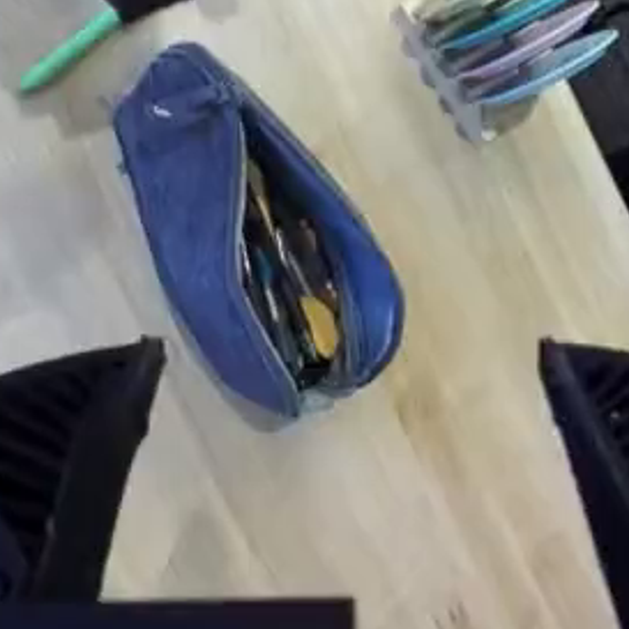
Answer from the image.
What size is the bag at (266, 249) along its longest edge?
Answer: 9.1 in
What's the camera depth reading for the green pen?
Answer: 20.1 in
